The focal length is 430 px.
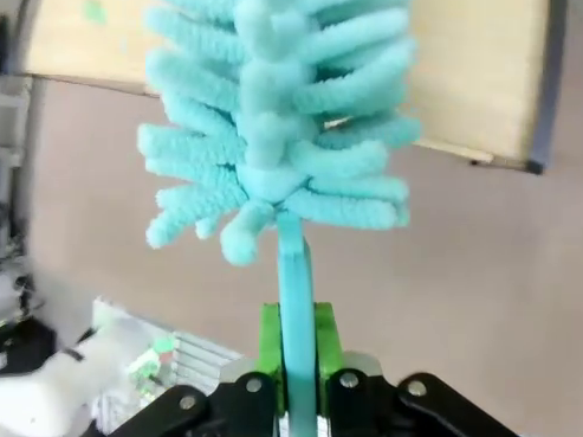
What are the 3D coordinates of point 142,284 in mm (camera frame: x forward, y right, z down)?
(720, -265, 118)

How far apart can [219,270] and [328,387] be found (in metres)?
0.568

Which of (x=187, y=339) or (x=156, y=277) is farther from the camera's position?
(x=187, y=339)

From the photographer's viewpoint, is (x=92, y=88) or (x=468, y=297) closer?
(x=468, y=297)

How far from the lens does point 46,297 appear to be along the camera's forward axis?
205.7 centimetres

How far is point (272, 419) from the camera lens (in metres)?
0.097

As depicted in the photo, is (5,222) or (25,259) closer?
(5,222)

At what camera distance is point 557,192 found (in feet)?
1.602

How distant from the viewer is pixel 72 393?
64.3 cm

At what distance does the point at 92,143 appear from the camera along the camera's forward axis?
0.723 meters

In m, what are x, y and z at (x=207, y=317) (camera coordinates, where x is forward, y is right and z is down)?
(0.683, -0.138, 0.165)

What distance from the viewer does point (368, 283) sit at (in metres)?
0.589

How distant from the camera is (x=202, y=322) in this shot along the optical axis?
2.251 feet

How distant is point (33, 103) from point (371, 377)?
2333 millimetres

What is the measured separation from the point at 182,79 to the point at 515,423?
66.1cm

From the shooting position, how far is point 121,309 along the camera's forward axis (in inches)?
35.86

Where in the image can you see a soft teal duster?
(278,78)

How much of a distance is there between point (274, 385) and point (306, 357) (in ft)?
0.047
